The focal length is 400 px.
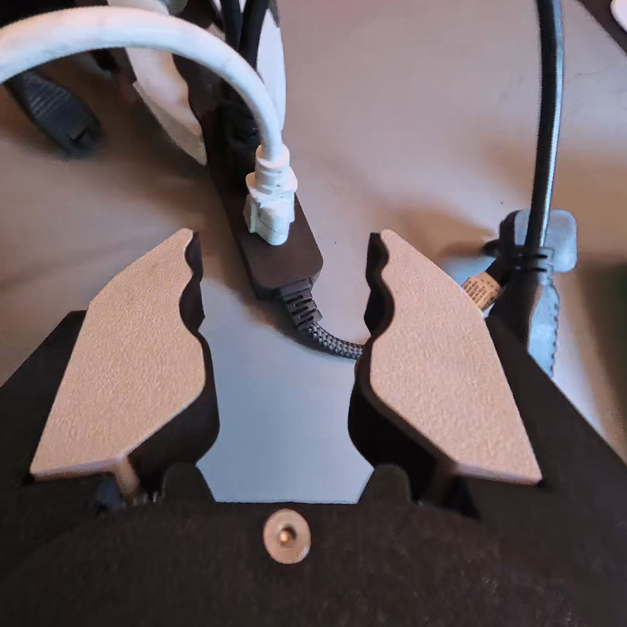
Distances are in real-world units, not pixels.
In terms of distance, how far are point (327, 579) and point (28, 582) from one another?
0.035 meters

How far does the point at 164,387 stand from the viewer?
0.245 feet

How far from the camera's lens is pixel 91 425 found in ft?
0.223

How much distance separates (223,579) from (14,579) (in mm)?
25

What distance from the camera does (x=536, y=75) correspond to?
0.301 metres

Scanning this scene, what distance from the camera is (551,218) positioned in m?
0.209

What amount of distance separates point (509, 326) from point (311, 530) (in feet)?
0.574

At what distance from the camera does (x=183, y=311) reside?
93 millimetres

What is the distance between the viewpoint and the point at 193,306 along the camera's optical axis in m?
0.099

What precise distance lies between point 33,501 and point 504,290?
8.11 inches

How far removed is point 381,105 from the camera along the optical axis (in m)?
0.270

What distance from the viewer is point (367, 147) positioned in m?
0.258

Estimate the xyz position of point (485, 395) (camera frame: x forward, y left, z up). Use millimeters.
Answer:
(77, -31, -14)

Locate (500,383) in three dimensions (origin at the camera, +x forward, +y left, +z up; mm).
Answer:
(79, -35, -12)

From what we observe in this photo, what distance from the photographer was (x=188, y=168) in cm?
23.3

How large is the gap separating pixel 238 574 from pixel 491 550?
0.031 m

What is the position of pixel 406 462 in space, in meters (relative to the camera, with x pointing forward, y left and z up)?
(0.074, -0.016, -0.025)
